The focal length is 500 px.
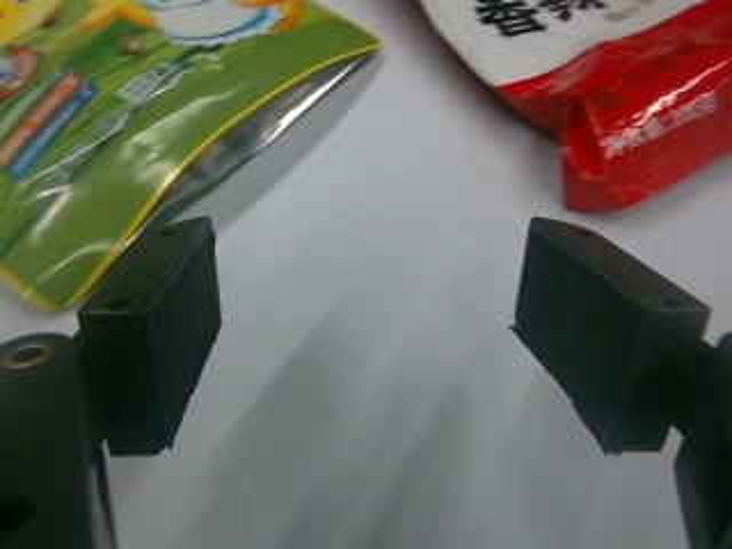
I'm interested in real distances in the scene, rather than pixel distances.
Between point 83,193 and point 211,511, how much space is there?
0.085 meters

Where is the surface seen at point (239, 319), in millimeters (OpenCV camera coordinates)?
(-33, 12, 128)

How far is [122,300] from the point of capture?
71 millimetres

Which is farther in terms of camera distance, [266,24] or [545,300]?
[266,24]

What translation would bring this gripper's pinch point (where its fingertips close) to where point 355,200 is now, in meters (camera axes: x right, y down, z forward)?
(-0.002, -0.018, 0.043)

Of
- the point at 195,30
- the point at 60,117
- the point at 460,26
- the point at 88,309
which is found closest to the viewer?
the point at 88,309

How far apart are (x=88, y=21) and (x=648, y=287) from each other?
0.573 feet

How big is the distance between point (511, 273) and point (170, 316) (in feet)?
0.315

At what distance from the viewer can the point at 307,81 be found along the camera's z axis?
157mm

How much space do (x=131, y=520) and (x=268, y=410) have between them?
36 millimetres

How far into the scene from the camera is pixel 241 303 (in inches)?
5.13

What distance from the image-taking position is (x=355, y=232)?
14.5cm

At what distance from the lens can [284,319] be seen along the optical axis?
0.423 feet

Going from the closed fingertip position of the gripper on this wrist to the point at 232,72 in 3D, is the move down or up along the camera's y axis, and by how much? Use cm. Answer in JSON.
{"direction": "up", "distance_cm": 5.5}

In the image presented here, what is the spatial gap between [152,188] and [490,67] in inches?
4.75

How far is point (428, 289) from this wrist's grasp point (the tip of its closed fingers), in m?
0.035

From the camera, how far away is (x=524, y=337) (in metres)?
0.104

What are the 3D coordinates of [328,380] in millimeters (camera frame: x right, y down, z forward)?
(-9, 26, 121)

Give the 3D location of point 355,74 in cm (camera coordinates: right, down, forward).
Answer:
(-0.4, -7.3, 18.2)

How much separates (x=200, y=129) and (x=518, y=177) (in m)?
0.098

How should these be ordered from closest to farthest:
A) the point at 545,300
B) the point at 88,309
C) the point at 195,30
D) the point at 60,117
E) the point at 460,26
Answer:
the point at 88,309 → the point at 545,300 → the point at 60,117 → the point at 195,30 → the point at 460,26

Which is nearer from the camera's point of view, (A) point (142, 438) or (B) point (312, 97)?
(A) point (142, 438)

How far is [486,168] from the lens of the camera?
16.2 cm

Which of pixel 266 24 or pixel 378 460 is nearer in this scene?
pixel 378 460

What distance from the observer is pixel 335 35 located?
172mm

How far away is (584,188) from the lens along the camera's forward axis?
147 millimetres

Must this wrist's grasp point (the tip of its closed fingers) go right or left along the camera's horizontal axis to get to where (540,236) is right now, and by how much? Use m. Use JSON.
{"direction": "right", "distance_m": 0.035}
